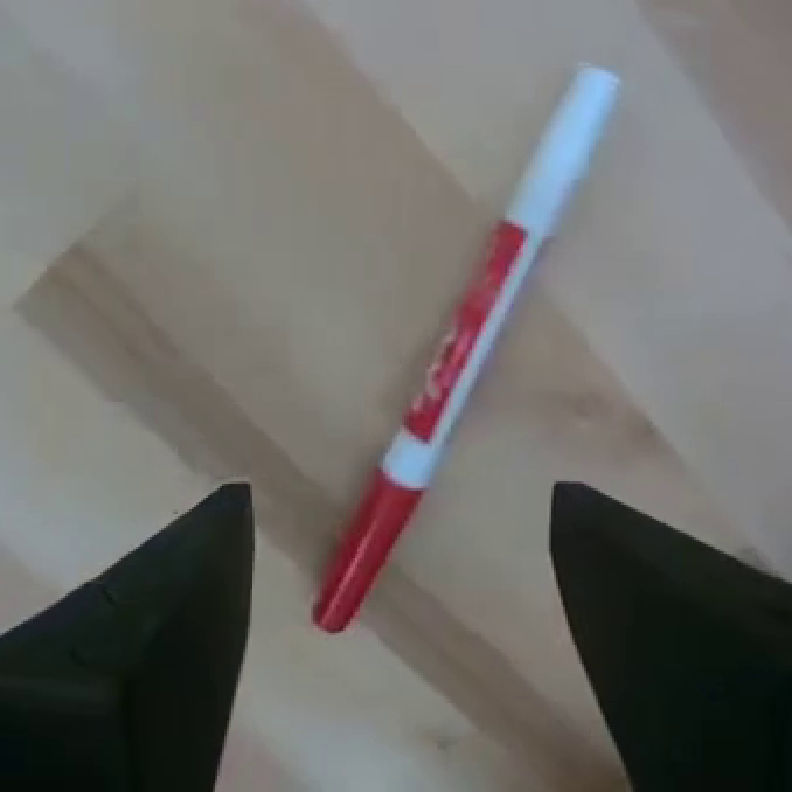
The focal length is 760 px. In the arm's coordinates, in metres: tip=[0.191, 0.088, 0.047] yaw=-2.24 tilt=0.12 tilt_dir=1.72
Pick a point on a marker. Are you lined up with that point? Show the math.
Marker: at (573, 132)
Going straight down, the gripper lands at: (401, 351)
Offset right in the image ~ 0.029 m
Offset up in the image ~ 0.045 m
Image right, in the arm's axes = (cos(yaw), sin(yaw)) = (cos(-2.24), sin(-2.24)) = (-0.620, -0.784)
Image up, in the arm's axes = (-sin(yaw), cos(yaw)) = (0.784, -0.620)
Move = offset right * image right + offset up * image up = 0.029 * (-0.620, -0.784) + 0.045 * (0.784, -0.620) = (0.017, -0.051) m
New position = tip + move = (0.191, 0.088) + (0.017, -0.051) = (0.208, 0.037) m
Distance to move = sqrt(0.017**2 + (-0.051)**2) = 0.054 m
Lined up (within 0.02 m)? 0.054 >= 0.02, so no
